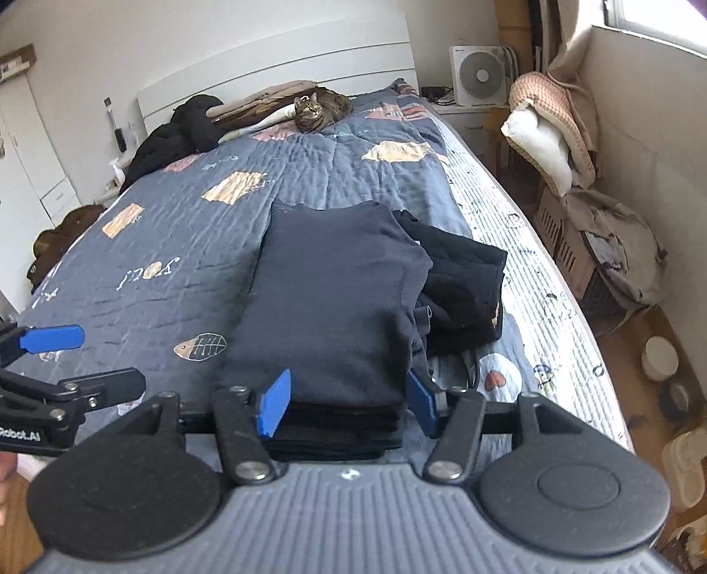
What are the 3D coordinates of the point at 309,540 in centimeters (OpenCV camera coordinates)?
(-0.6, 3.8, 4.1)

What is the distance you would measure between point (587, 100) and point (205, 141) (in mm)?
1709

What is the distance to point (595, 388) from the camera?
0.337 metres

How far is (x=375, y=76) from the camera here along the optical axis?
146.3 centimetres

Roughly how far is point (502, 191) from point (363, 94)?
121.4 cm

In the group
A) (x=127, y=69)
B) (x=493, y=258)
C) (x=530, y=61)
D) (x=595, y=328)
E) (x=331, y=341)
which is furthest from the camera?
(x=127, y=69)

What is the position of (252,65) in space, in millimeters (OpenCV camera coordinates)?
(-541, -1293, 1435)

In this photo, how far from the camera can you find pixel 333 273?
0.398 m

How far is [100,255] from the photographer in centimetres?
87.4

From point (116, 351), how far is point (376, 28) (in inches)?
69.67

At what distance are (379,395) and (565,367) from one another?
11.10 inches

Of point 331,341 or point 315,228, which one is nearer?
point 331,341

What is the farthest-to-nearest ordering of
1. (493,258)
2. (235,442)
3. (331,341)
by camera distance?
(493,258)
(331,341)
(235,442)

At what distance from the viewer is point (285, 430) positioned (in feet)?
1.056

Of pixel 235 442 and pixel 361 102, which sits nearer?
pixel 235 442

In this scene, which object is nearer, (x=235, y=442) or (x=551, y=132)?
(x=235, y=442)

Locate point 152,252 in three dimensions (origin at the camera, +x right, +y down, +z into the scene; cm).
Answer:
(-54.5, -12.4, 78.5)

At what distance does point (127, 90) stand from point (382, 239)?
237.1 centimetres

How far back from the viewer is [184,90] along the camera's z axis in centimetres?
153.2

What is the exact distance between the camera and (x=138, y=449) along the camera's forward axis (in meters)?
0.055

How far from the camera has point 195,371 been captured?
0.463 metres

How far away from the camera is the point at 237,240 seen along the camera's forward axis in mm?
716

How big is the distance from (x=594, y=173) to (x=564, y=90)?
0.353 meters
